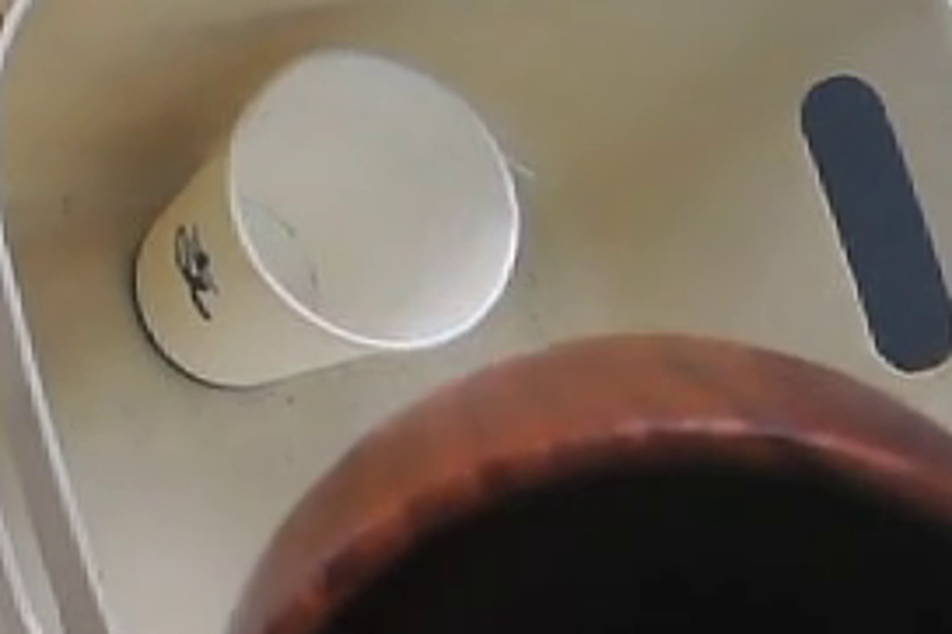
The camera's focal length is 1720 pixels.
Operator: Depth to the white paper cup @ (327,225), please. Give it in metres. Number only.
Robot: 0.457
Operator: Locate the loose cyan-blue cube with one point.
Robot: no loose cyan-blue cube visible
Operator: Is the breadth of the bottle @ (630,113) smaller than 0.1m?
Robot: not in the image
